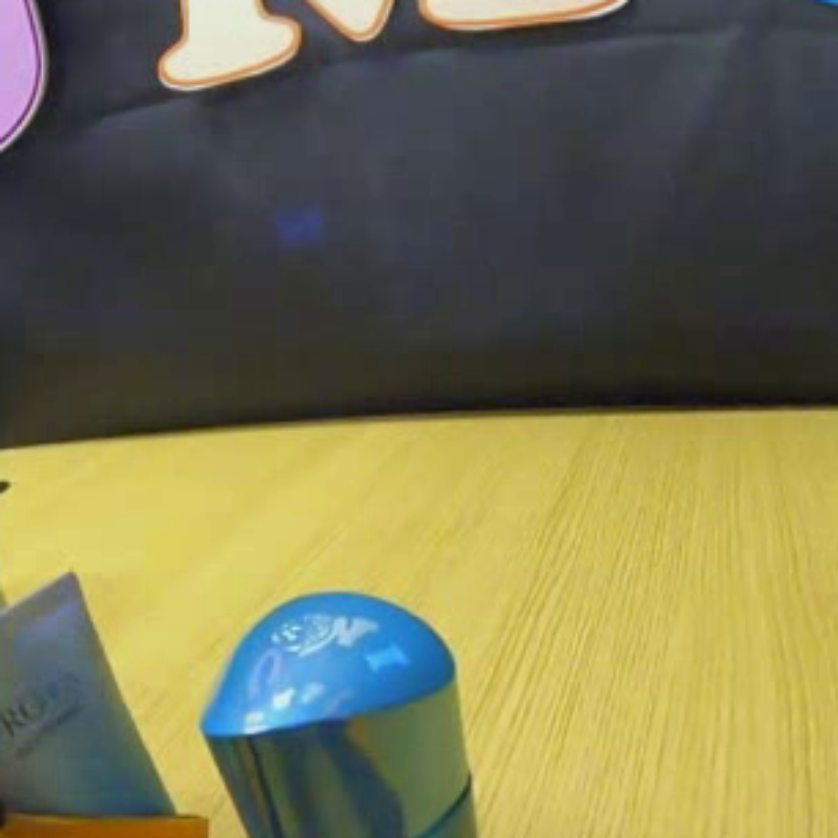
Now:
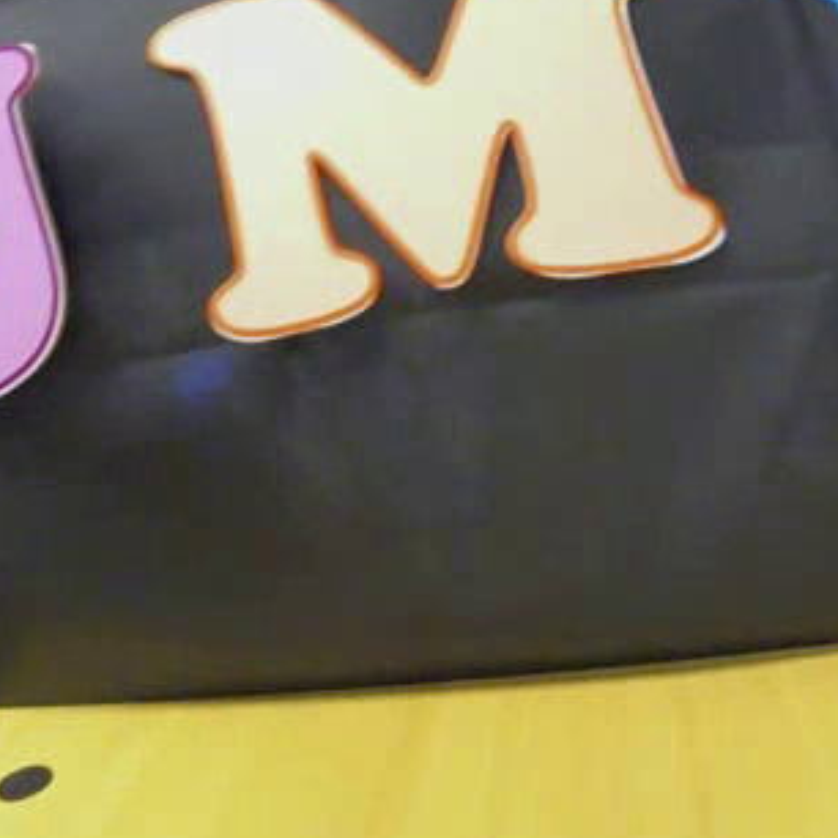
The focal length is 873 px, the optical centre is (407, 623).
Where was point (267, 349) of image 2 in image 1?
[207, 98]
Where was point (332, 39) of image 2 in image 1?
out of view
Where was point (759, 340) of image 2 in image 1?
[670, 83]
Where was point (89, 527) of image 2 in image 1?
[63, 268]
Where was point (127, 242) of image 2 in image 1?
[102, 29]
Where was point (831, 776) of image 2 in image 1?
[697, 490]
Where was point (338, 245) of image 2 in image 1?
[268, 12]
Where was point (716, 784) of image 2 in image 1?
[570, 487]
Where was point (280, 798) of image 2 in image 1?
[175, 493]
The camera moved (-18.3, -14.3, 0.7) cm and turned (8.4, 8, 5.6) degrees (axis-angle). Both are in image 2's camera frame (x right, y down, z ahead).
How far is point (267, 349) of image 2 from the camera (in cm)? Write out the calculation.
Match in image 1: (207, 98)
Lens distortion: too large to triangulate
Depth ≈ 60.7 cm
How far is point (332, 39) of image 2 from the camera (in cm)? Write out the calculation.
Match in image 1: out of view, so can't triangulate
Depth ≈ 50.2 cm
